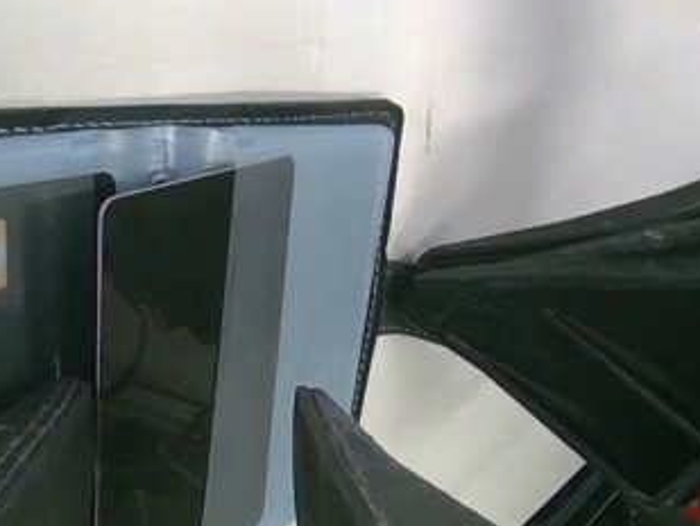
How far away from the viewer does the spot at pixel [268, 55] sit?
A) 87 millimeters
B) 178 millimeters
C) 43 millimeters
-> B) 178 millimeters
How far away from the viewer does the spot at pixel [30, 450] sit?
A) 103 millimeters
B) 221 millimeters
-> A) 103 millimeters
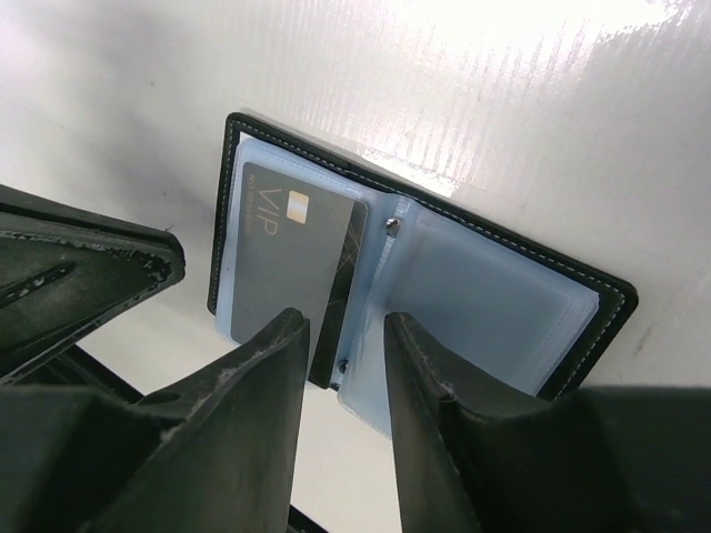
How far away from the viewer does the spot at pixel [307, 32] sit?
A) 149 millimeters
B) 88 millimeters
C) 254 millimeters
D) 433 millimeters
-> A) 149 millimeters
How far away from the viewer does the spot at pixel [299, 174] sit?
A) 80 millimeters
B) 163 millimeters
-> B) 163 millimeters
